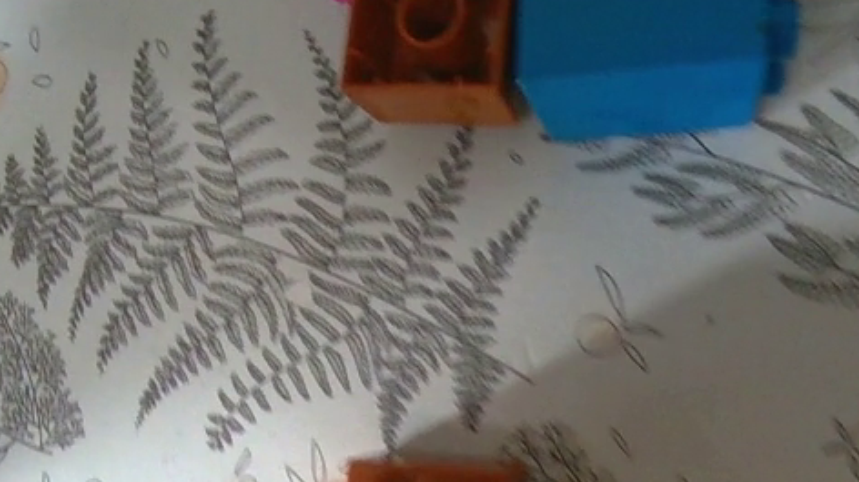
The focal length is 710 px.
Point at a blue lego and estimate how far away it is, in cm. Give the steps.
Location: (657, 19)
Edges: (517, 27), (798, 27)
Span in pixels = 798 - 517 = 281 px
True span ≈ 4.4 cm
Distance from the camera = focal length · true span / span in pixels = 710 · 4.4 / 281 = 11.1 cm
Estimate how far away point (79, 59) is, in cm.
18.5
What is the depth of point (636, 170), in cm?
14.1
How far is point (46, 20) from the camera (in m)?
0.189
